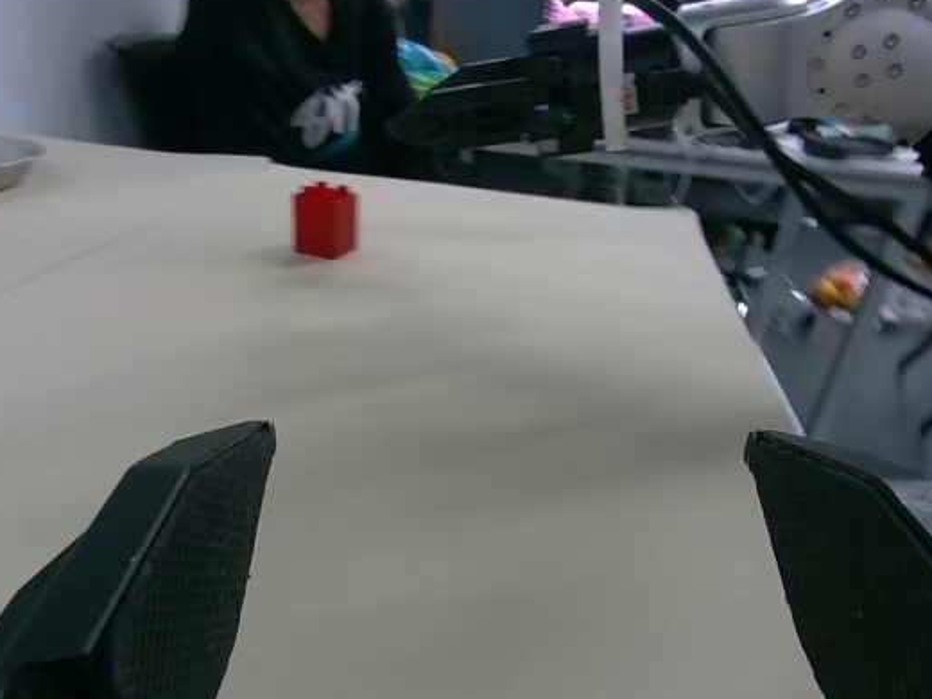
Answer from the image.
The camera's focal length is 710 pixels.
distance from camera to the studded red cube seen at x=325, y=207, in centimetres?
45.4 cm.
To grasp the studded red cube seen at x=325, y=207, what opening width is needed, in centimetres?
3.9 cm.
